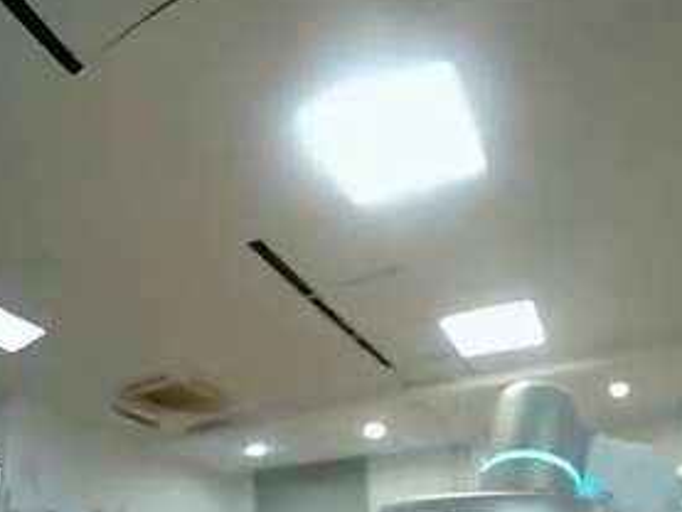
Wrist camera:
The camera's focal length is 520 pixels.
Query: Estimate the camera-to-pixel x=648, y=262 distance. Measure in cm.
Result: Around 262 centimeters
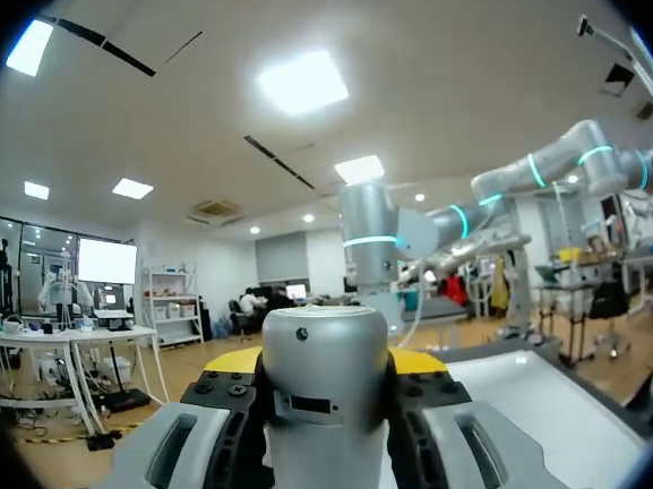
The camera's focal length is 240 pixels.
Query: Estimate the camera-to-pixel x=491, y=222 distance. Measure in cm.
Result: Around 58 centimeters
